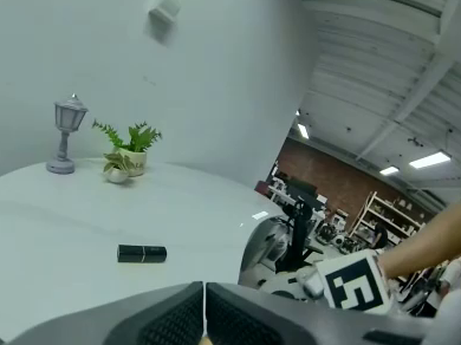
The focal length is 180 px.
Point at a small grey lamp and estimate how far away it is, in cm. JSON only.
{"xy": [70, 116], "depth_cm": 33.3}
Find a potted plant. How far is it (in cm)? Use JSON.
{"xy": [128, 153], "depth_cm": 50.1}
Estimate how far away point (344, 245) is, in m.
4.258
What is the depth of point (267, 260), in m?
2.451
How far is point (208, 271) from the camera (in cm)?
29.8
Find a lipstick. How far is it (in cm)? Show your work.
Pixel: (142, 253)
Edges: (117, 254), (166, 254)
Apparent size = 166 - 117 = 49 px
Physical size: about 7.3 cm
Depth = focal length * physical size / apparent size = 180 * 7.3 / 49 = 26.8 cm
